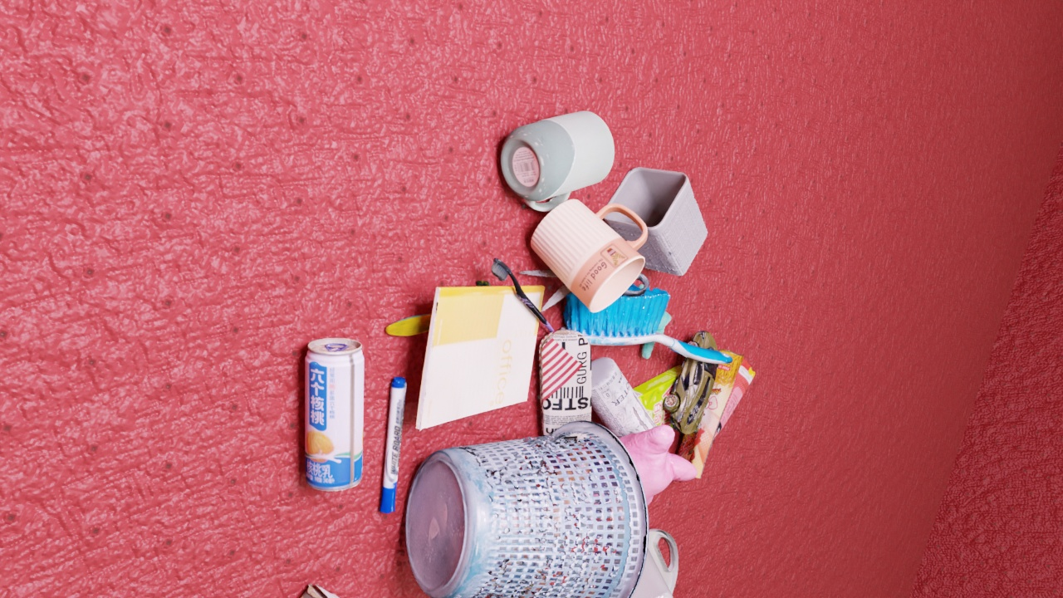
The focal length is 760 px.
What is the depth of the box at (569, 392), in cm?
93.7
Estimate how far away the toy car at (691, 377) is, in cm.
112.7
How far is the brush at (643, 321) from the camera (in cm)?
101.6
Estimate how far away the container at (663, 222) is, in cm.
98.9
